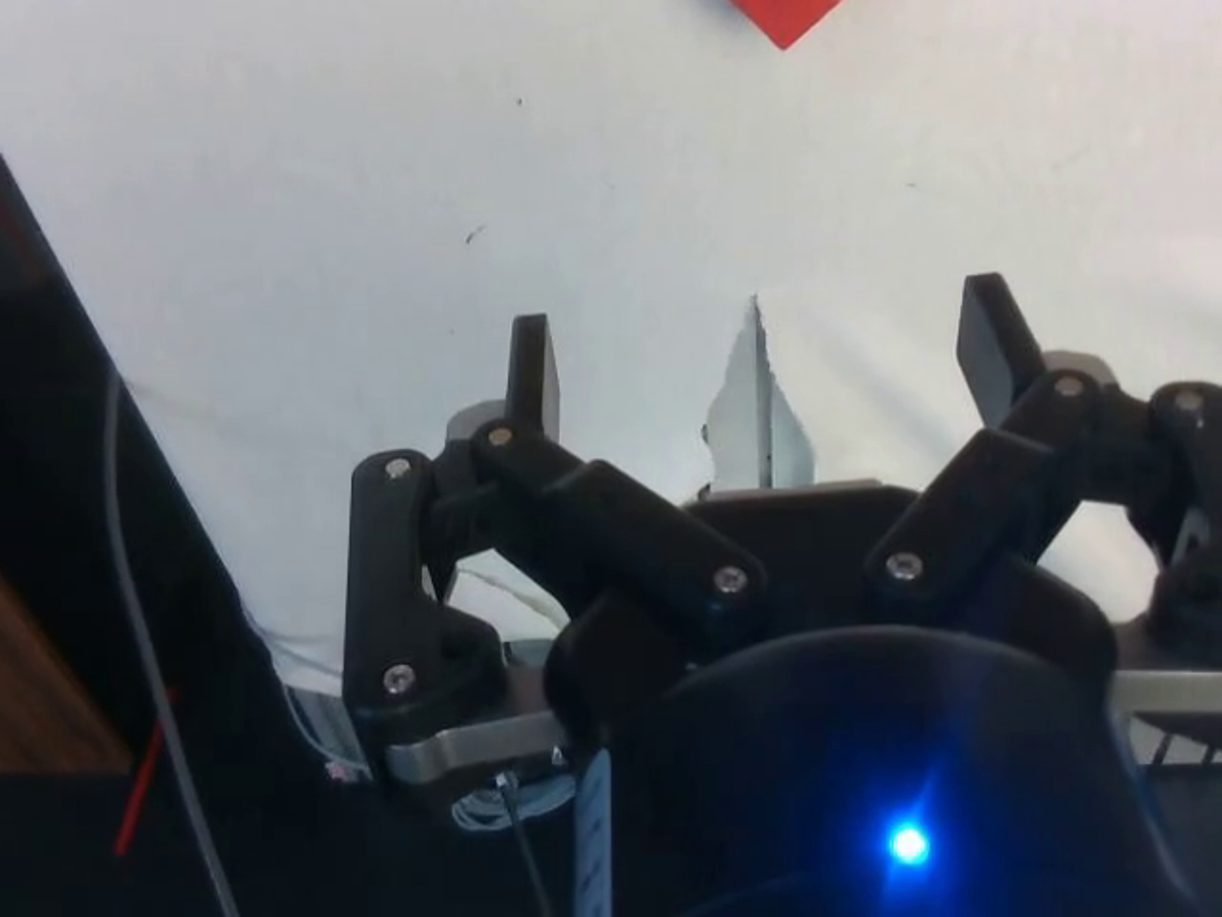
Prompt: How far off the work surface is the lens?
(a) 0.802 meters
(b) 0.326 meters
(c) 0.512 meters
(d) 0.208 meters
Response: c

